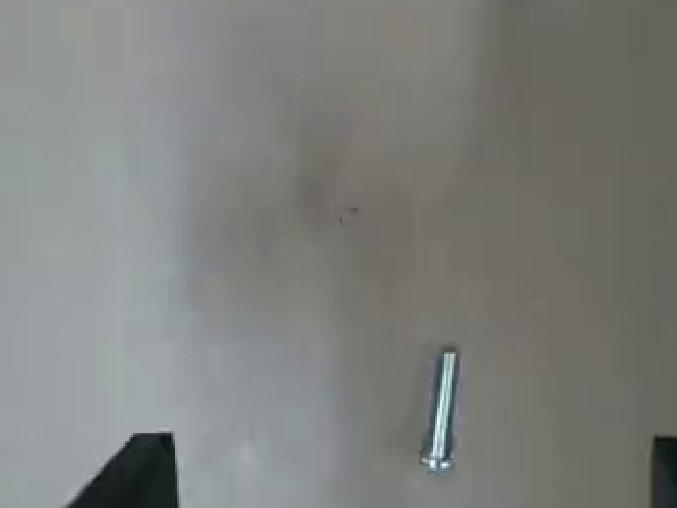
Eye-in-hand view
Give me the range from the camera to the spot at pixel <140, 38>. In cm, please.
21.3

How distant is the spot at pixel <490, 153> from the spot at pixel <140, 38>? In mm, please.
95

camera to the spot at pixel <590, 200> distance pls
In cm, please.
20.8

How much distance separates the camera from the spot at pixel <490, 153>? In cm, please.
20.9

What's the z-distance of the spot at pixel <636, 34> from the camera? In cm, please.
19.5

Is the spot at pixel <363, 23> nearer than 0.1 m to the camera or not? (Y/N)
N.

